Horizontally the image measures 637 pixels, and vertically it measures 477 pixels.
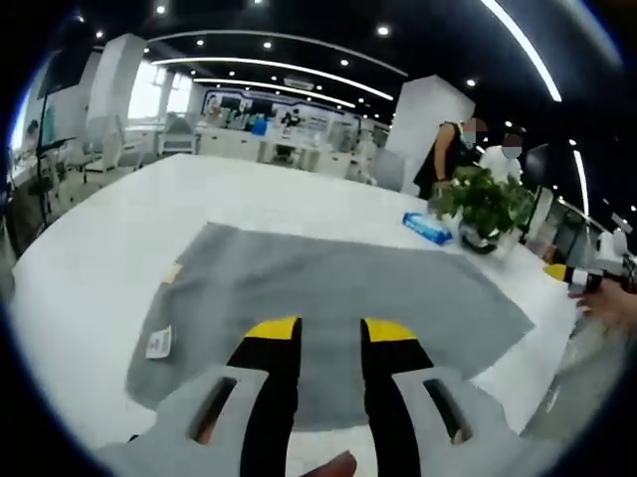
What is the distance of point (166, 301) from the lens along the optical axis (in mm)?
183

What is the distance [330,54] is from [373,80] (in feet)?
4.303

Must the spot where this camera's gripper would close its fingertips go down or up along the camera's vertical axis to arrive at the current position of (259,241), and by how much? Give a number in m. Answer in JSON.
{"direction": "up", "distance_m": 0.030}

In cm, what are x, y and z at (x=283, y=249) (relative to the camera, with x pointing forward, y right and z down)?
(35.7, -7.4, 3.4)

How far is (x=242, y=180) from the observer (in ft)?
2.180

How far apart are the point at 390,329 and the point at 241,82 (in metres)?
6.677

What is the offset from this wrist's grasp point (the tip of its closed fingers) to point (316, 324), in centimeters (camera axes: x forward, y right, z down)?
(10.6, -1.0, 6.0)

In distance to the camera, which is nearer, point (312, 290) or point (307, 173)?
point (312, 290)

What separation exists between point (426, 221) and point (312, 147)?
2501 millimetres

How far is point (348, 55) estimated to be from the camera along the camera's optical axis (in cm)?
303.1

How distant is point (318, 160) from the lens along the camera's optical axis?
265.5 centimetres

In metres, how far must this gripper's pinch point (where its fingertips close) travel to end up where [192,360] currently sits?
0.142

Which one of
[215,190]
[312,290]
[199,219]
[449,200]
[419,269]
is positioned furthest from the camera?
[449,200]

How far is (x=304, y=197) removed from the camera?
25.74 inches

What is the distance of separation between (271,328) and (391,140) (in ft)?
14.007

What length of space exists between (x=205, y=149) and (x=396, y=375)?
9.171ft

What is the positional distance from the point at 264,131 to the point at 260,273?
3059 mm

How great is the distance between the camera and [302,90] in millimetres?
4954

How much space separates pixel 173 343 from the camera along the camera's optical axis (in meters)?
0.144

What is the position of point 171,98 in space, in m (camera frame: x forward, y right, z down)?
(3.779, -4.293, -3.650)

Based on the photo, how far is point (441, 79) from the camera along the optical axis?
8.433 feet

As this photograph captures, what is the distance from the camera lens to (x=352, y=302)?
11.04 inches

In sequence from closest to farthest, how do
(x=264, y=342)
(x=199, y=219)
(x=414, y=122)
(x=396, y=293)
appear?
1. (x=264, y=342)
2. (x=396, y=293)
3. (x=199, y=219)
4. (x=414, y=122)

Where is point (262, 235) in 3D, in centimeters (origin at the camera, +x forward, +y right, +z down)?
(38.2, -12.0, 0.9)

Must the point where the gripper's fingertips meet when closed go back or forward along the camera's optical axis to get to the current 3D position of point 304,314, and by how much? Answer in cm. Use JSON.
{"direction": "forward", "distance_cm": 11.6}

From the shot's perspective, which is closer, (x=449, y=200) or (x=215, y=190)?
(x=215, y=190)

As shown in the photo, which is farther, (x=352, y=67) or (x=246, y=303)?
(x=352, y=67)
